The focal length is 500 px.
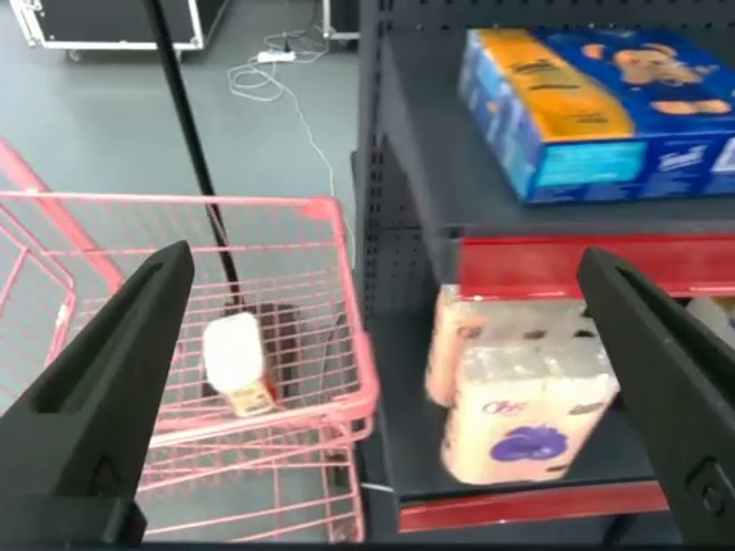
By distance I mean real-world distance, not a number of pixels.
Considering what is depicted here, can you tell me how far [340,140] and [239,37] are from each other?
3.272 feet

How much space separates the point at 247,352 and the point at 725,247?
411 millimetres

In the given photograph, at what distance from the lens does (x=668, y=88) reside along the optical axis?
0.991 ft

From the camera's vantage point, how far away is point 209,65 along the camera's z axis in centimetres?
234.0

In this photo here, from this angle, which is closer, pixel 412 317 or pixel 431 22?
pixel 431 22

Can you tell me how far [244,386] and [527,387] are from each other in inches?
10.87

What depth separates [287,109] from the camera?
6.989ft

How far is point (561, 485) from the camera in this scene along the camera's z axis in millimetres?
575

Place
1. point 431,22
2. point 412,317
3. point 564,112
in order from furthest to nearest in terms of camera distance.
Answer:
1. point 412,317
2. point 431,22
3. point 564,112

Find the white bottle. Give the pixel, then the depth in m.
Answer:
(238, 363), 0.509 m

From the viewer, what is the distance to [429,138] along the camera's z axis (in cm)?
34.6

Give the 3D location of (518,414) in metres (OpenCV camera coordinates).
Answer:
(0.146, 0.136, 0.493)

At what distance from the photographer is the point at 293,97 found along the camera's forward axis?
7.184 feet

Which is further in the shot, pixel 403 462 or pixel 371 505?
pixel 371 505

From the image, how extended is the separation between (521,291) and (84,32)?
101.41 inches

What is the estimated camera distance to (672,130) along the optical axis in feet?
0.896

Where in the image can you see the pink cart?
(153, 199)

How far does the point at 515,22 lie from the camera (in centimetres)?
48.7

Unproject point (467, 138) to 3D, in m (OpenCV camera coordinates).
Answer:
(0.068, -0.094, 0.348)
